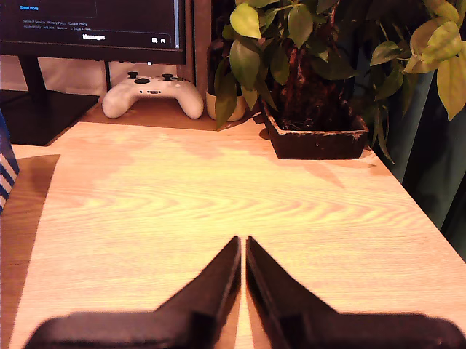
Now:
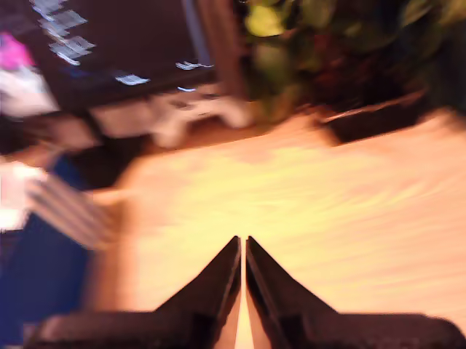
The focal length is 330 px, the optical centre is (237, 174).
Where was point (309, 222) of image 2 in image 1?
[244, 225]
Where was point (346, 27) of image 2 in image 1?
[321, 51]
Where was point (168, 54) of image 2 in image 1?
[141, 20]
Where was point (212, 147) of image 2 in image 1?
[161, 130]
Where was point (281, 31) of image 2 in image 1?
[259, 36]
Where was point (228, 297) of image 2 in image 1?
on the gripper
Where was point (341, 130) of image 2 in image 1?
[291, 145]
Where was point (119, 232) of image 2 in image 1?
[38, 193]
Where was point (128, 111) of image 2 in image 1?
[78, 69]
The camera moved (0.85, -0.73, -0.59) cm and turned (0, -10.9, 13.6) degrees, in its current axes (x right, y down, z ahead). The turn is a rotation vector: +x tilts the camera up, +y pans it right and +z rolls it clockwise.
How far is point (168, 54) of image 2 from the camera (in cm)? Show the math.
In image 1: (141, 20)
Lens distortion: small
Corrected for the turn = (141, 20) rotated by (0, 10.9, -13.6) degrees = (174, 45)
Disparity in y = 45 - 54 = -9 px, too small to triangulate
Depth by eye ≈ 42.1 cm
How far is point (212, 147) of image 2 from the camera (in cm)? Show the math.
In image 1: (161, 130)
Lens distortion: small
Corrected for the turn = (161, 130) rotated by (0, 10.9, -13.6) degrees = (217, 142)
Disparity in x = 217 - 212 = 5 px, too small to triangulate
Depth by eye ≈ 52.7 cm
